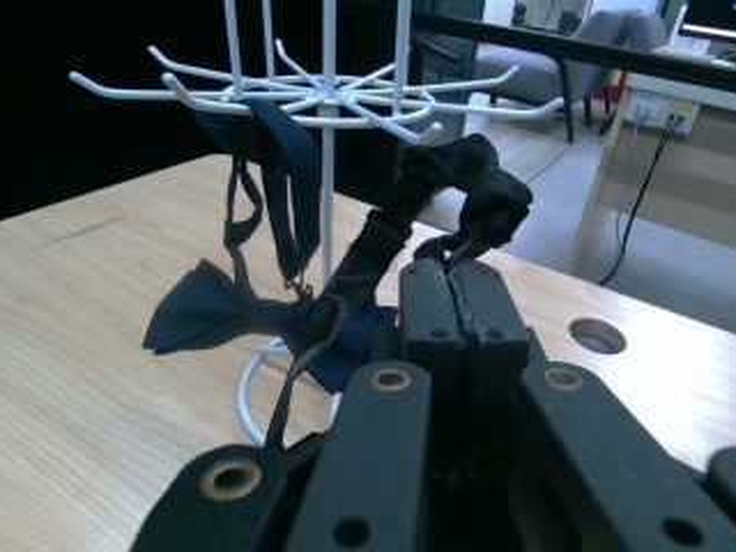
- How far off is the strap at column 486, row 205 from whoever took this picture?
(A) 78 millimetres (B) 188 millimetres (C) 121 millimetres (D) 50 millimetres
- (C)
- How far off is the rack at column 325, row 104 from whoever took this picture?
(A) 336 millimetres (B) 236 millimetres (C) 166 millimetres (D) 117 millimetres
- (B)
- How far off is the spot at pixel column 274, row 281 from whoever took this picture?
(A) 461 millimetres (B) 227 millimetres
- (A)
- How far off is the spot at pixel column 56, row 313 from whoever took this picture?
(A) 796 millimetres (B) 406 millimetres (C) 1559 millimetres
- (B)
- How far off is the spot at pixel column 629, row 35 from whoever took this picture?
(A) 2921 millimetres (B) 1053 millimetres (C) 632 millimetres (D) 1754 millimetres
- (A)
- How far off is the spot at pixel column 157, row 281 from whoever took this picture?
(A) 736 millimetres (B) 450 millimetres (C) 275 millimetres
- (B)
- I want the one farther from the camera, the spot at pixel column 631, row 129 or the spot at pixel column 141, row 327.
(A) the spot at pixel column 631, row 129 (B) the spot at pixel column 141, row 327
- (A)
